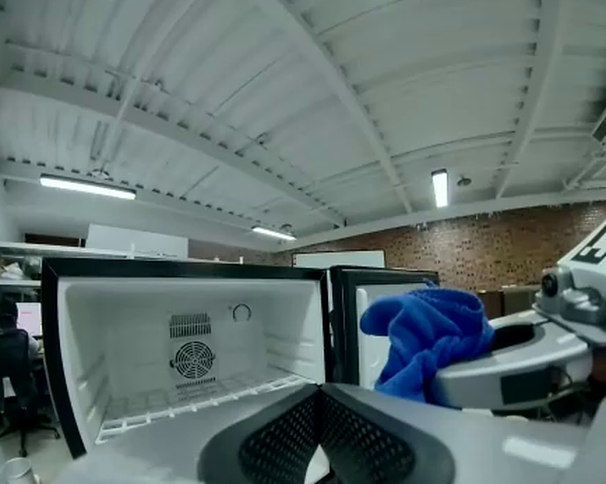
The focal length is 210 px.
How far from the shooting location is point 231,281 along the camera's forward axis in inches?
10.99

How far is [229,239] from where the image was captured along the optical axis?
4.22m

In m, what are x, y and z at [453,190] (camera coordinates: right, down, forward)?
(2.539, -0.968, 3.163)

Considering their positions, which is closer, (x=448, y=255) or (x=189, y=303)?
(x=189, y=303)

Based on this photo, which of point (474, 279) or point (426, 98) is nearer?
point (426, 98)

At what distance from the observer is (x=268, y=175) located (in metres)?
2.96

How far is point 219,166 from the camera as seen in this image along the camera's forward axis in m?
2.72

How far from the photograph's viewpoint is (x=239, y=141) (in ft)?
7.61

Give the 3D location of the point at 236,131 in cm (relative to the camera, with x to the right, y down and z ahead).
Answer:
(-71.0, -120.3, 216.9)

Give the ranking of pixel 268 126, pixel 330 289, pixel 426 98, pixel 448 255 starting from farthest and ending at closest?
pixel 448 255 > pixel 268 126 > pixel 426 98 > pixel 330 289

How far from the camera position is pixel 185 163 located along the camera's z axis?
2.57m

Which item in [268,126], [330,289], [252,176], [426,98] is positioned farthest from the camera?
[252,176]

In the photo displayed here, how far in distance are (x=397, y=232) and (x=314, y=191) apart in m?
1.83

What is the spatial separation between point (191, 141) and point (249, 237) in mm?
2678

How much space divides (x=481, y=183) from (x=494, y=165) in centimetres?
53.3

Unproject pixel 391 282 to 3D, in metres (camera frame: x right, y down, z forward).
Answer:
(0.185, 0.081, 0.411)

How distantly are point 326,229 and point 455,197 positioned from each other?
8.913 feet

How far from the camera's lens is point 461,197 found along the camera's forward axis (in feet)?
10.98

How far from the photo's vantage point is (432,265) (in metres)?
3.46

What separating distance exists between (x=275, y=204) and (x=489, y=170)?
3.56 metres

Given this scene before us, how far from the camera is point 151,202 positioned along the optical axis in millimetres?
3015

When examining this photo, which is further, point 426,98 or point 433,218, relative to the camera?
point 433,218

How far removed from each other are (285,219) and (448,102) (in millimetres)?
3492
